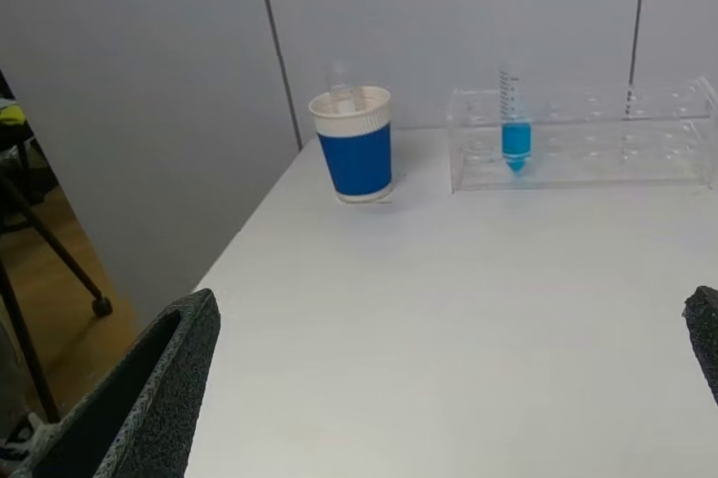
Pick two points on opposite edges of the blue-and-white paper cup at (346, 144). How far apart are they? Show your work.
True size ≈ 6.5 cm
Edges: (321, 145), (389, 143)
Size in the image = √((389 - 321)² + (145 - 143)²) = 68 px
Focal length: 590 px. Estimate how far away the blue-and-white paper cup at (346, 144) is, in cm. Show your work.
Distance = focal length · true size / size in the image = 590 · 6.5 / 68 = 56.4 cm
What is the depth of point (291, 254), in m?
0.535
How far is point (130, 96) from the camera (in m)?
0.803
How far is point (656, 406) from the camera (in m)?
0.348
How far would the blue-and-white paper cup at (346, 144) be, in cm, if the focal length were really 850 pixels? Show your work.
Distance = focal length · true size / size in the image = 850 · 6.5 / 68 = 81.2 cm
